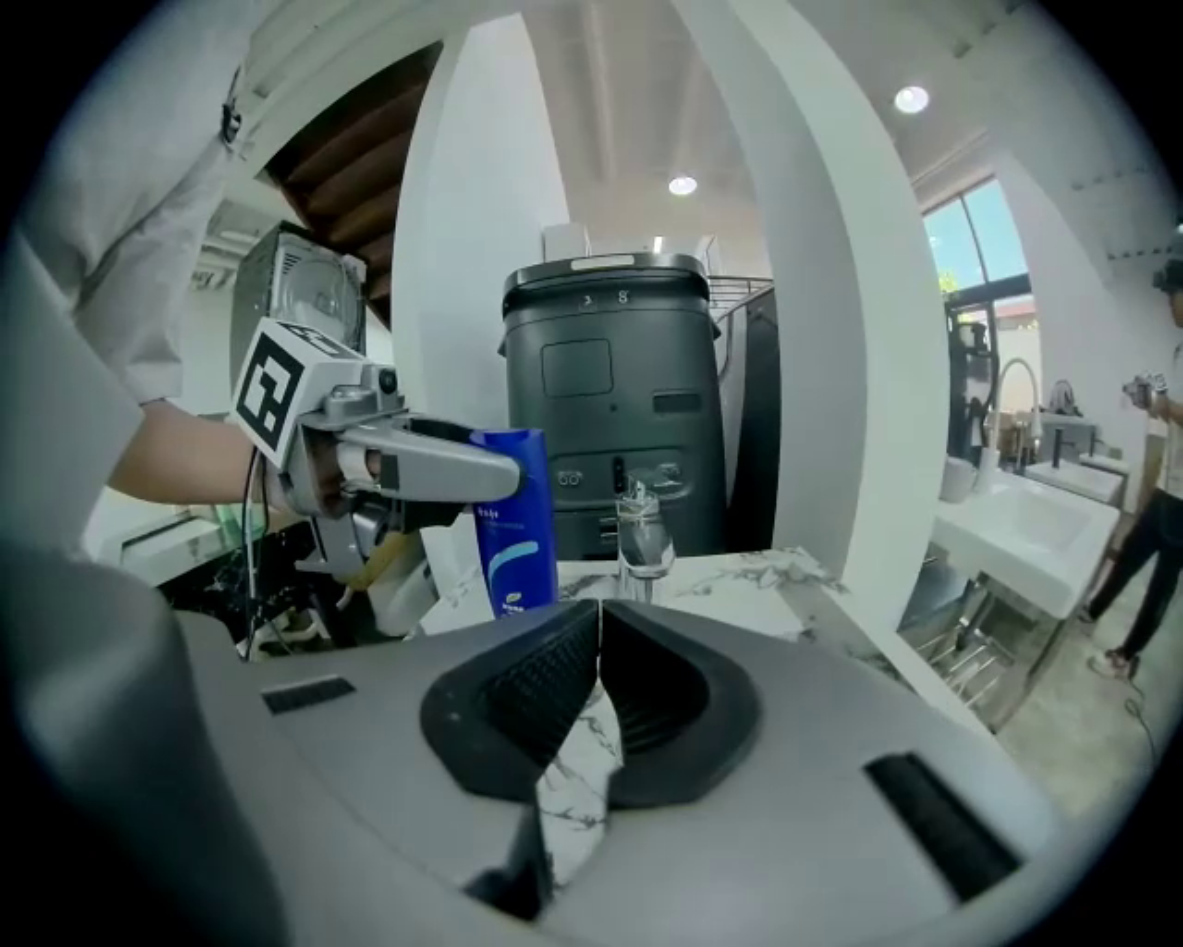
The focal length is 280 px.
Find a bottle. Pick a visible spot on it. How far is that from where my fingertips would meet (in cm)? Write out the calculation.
Where the fingertips would meet: pixel (582, 598), depth: about 10.7 cm
Bottle: pixel (516, 528), depth: about 15.7 cm
Ahead = object depth - fingertip depth = 15.7 - 10.7 = 5.0 cm
Right of the fingertips: about -4.1 cm
Down from the fingertips: about -1.8 cm
Total distance = sqrt(ahead^2 + right^2 + down^2) = sqrt(5.0^2 + (-4.1)^2 + (-1.8)^2) = 6.7 cm
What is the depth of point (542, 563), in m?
0.17
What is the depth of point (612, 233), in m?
4.25
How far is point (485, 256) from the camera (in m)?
0.78
